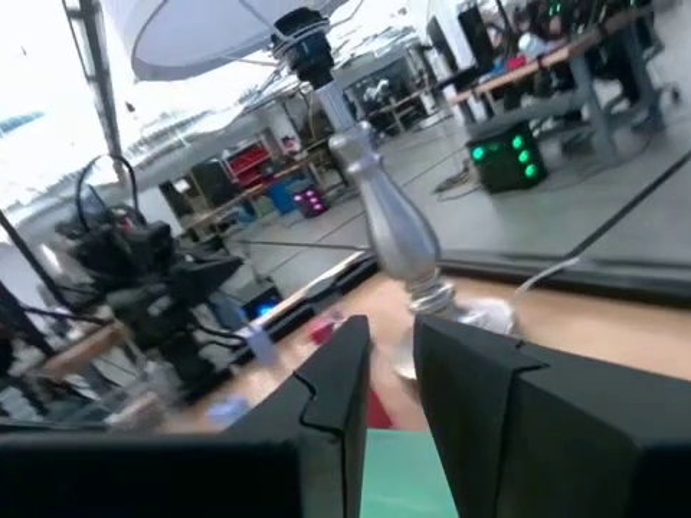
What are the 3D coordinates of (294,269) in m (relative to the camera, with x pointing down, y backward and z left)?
(0.098, -4.257, 0.462)

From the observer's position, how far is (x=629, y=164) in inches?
116.08

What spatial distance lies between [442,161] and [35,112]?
3.786m

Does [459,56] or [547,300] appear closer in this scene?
[547,300]

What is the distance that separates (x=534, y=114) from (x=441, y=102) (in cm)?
154.0

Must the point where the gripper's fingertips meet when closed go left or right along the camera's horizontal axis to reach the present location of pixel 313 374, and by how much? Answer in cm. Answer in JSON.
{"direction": "left", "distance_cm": 1.7}

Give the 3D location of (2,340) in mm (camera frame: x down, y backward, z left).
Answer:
(364, -2096, 1533)

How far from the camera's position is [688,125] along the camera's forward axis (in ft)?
9.847

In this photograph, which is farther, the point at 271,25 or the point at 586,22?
the point at 586,22

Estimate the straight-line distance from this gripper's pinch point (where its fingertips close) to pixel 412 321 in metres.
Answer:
0.497

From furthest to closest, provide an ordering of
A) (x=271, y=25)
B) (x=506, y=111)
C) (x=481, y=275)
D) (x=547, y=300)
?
1. (x=506, y=111)
2. (x=481, y=275)
3. (x=547, y=300)
4. (x=271, y=25)

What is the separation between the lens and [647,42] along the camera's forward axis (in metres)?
3.119

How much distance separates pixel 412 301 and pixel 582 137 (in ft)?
12.631

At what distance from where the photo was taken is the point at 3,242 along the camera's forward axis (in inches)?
112.73

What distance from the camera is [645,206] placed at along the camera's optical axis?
238.8 cm

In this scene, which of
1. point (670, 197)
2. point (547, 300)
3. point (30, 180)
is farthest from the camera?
point (30, 180)

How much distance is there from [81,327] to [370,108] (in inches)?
141.70

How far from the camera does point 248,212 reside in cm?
503.6

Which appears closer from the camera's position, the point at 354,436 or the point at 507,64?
the point at 354,436

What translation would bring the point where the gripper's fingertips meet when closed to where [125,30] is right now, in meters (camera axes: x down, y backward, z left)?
(-0.174, -0.210, 0.162)

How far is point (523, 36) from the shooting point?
3.247m

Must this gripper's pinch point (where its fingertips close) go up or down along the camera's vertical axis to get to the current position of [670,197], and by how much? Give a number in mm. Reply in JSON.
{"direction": "up", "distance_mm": 329}

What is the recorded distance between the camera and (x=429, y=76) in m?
4.772

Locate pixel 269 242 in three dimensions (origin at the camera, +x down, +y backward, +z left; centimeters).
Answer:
(-18.4, -523.0, 83.9)

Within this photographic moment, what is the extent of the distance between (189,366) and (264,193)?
447.7 centimetres

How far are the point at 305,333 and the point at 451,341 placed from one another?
679mm

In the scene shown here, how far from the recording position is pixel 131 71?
36.0 cm
